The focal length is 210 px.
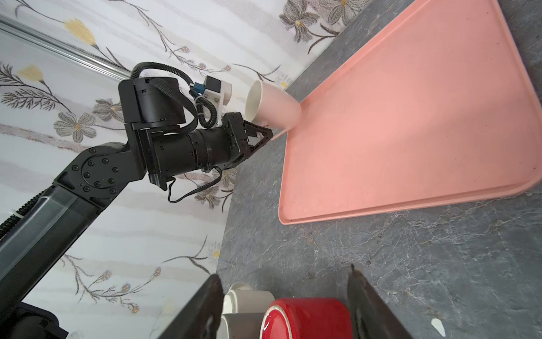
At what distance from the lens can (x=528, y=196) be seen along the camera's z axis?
0.152m

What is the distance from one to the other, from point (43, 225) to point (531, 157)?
19.11 inches

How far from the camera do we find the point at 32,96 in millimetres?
658

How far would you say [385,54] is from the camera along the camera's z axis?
1.032 ft

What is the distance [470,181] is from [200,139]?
32.5 centimetres

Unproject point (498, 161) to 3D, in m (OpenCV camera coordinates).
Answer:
(0.194, -0.007, 0.170)

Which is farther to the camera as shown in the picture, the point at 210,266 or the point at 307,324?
the point at 210,266

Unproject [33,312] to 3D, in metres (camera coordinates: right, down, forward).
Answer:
(-0.340, 0.191, 0.335)

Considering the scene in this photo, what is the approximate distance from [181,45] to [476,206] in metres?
0.740

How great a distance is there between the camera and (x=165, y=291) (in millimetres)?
708

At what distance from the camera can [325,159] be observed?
1.242 feet

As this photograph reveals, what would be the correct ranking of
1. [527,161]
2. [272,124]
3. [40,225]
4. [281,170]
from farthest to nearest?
[281,170] → [272,124] → [40,225] → [527,161]

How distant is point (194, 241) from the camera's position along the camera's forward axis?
0.777 m

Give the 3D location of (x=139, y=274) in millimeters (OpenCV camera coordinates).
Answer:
(-399, 299, 689)

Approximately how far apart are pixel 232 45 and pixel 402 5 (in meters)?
0.436

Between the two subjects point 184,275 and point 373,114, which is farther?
point 184,275

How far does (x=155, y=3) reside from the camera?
54.0 cm

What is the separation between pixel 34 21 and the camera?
64.3cm

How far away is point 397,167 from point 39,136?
90.9 centimetres

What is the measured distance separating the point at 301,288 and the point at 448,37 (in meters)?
0.379

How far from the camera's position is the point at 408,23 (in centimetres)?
29.1

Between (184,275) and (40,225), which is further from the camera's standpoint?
(184,275)

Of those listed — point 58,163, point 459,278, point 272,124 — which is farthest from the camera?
point 58,163
